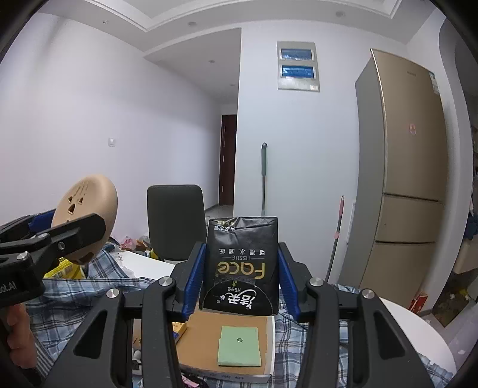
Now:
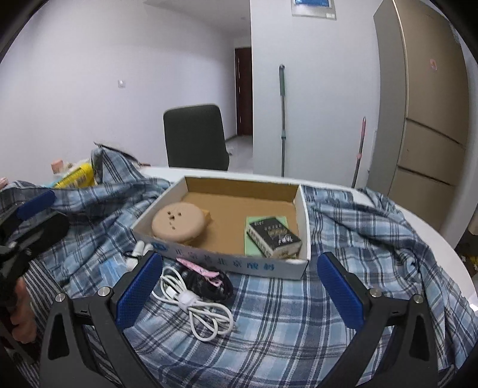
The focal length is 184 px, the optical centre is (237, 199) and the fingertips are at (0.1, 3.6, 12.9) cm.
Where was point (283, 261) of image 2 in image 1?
[251, 376]
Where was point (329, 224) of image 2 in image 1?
[297, 331]
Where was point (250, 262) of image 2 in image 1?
[223, 375]
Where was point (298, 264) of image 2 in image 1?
[263, 377]
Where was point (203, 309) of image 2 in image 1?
out of view
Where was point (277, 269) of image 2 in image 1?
[246, 378]
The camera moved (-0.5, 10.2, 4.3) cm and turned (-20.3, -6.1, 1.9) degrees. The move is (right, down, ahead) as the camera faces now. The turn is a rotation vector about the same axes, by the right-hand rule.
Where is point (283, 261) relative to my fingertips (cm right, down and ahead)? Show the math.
Same point in image 1: (251, 376)
Lens distortion: too large to triangulate
Estimated depth ≈ 18.8 cm
Right of the camera ≈ 5.0 cm
Down from the camera ≈ 6.8 cm
Offset = (right, down, depth) − fingertips = (5.0, 6.8, 18.8) − (0.1, 3.6, 12.9) = (4.9, 3.2, 5.9) cm
Between the fingers? no
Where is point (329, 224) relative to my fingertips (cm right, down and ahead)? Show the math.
Same point in image 1: (297, 331)
Lens distortion: too large to triangulate
Estimated depth ≈ 29.4 cm
Right of the camera ≈ 16.3 cm
Down from the camera ≈ 4.4 cm
Offset = (right, down, depth) − fingertips = (16.3, 4.4, 29.4) − (0.1, 3.6, 12.9) = (16.2, 0.8, 16.5) cm
Between the fingers? no
